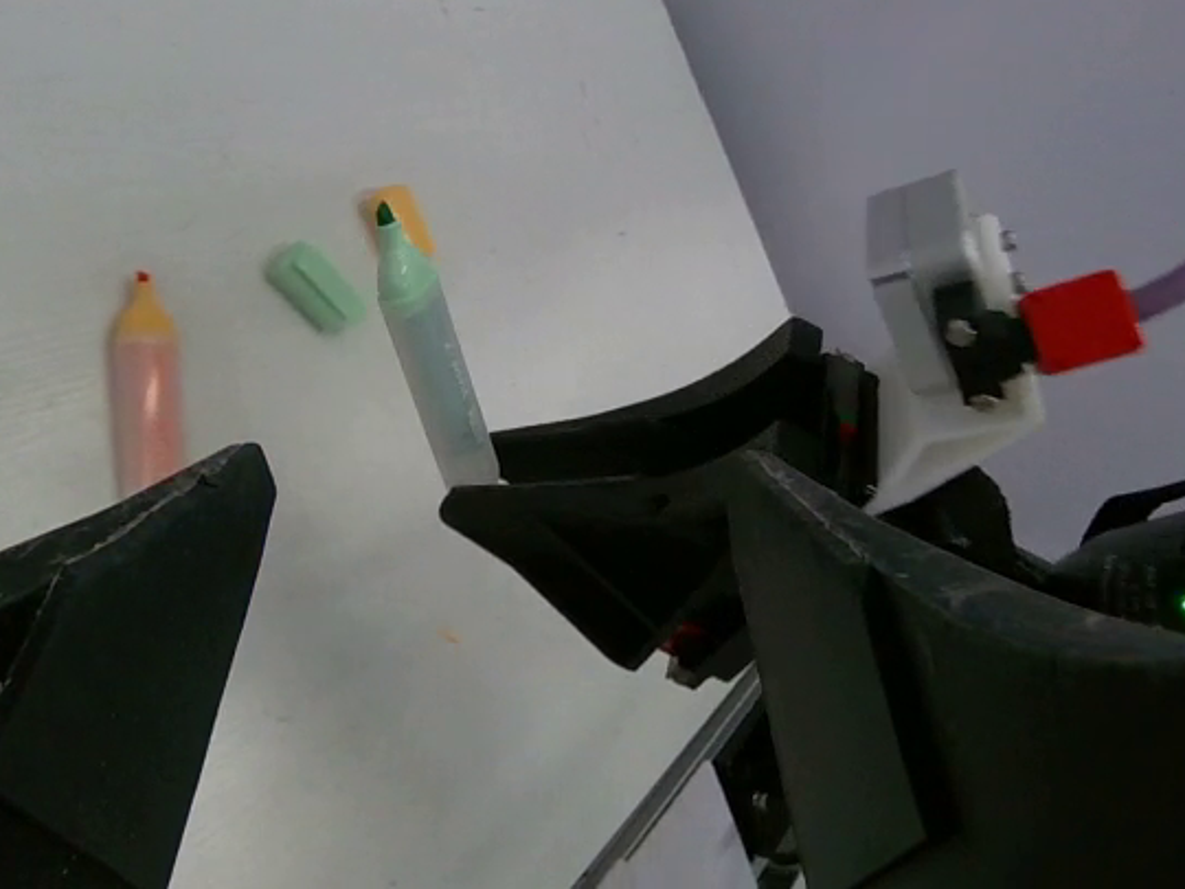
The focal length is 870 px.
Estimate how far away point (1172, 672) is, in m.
0.046
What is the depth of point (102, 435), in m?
0.323
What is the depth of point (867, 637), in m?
0.088
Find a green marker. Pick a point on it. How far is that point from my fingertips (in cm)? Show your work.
Where the fingertips would meet: pixel (494, 467), depth ≈ 14.9 cm
Green marker: pixel (407, 279), depth ≈ 24.1 cm
Ahead = object depth − fingertip depth = 24.1 − 14.9 = 9.2 cm
Right of the fingertips ≈ -2.8 cm
Down from the fingertips ≈ -4.2 cm
Total distance = √(ahead² + right² + down²) = √(9.2² + (-2.8)² + (-4.2)²) = 10.5 cm
